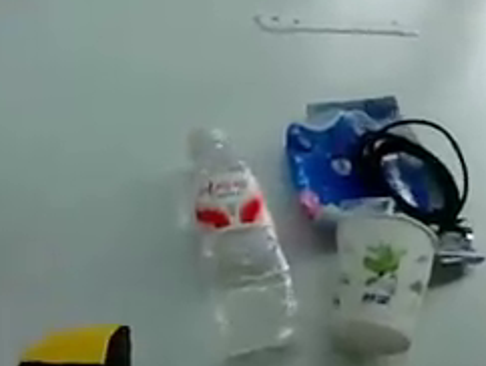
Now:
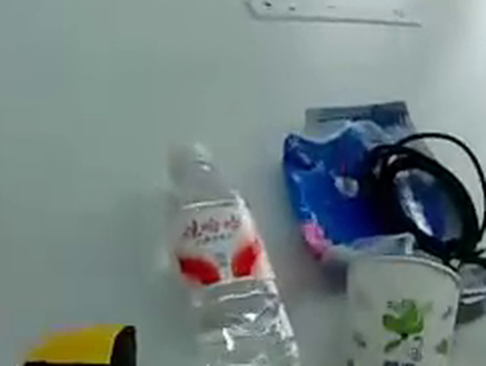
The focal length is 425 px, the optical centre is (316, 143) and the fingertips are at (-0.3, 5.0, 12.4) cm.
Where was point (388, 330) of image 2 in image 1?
[368, 270]
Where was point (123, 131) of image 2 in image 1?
[147, 123]
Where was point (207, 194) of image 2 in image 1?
[220, 164]
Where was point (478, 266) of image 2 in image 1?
[458, 234]
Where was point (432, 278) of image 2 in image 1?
[409, 231]
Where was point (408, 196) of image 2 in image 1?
[396, 175]
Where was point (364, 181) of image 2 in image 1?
[356, 162]
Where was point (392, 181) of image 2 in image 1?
[380, 163]
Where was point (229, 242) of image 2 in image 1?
[238, 197]
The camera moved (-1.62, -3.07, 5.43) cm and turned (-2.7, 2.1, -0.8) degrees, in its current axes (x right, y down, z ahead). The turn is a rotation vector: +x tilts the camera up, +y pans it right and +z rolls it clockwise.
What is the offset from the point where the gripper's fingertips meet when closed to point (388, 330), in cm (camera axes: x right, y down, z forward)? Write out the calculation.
In image 1: (368, 270)
Lens distortion: too large to triangulate
Estimated depth ≈ 20.4 cm
Right of the camera ≈ 3.8 cm
Down from the camera ≈ 9.7 cm
Offset = (right, down, depth) - fingertips = (3.8, 9.7, 20.4) - (-0.3, 5.0, 12.4) = (4.1, 4.7, 8.0) cm
Between the fingers? no
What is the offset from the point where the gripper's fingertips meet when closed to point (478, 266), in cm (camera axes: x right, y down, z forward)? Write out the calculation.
In image 1: (458, 234)
Lens distortion: too large to triangulate
Estimated depth ≈ 30.0 cm
Right of the camera ≈ 12.5 cm
Down from the camera ≈ 9.4 cm
Offset = (right, down, depth) - fingertips = (12.5, 9.4, 30.0) - (-0.3, 5.0, 12.4) = (12.8, 4.4, 17.6) cm
Between the fingers? no
